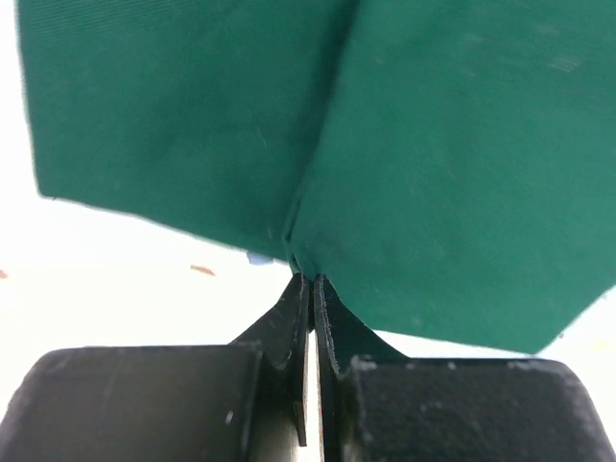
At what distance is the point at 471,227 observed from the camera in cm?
15.8

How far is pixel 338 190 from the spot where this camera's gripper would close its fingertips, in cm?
3.8

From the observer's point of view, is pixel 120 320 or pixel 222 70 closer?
pixel 222 70

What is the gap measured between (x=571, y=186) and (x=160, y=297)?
0.195 metres

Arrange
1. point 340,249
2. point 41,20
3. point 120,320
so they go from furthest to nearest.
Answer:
point 120,320 > point 340,249 > point 41,20

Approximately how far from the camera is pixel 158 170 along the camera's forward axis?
0.143m

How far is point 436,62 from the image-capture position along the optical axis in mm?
121

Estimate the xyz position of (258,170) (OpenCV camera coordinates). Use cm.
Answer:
(-2.2, -2.5, 14.5)

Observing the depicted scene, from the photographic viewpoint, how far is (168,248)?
17.9 cm

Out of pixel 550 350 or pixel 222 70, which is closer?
pixel 222 70

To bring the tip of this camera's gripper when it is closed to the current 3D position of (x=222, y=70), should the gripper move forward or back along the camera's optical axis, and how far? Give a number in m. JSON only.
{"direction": "back", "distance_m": 0.028}

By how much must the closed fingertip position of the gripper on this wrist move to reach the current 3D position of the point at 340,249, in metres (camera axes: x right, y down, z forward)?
(0.012, -0.012, 0.014)

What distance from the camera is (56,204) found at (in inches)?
6.44

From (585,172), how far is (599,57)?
4.3 centimetres

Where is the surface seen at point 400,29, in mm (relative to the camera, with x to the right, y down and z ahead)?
(26, -63, 113)

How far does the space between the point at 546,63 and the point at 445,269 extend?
0.289 feet

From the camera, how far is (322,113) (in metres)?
0.132

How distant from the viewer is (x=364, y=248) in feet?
0.539

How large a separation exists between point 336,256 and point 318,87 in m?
0.071

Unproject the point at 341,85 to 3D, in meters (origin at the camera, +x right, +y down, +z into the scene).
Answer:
(0.008, -0.050, 0.125)

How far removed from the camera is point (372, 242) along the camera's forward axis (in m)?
0.163

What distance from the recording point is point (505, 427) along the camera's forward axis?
2.9cm

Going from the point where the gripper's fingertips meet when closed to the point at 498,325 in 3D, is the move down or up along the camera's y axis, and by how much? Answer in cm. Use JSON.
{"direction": "down", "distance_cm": 2.7}

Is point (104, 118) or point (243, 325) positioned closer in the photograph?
point (104, 118)

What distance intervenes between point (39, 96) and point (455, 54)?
0.448 feet

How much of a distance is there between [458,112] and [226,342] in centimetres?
16.9

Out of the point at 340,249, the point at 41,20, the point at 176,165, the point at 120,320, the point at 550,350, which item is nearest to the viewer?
the point at 41,20
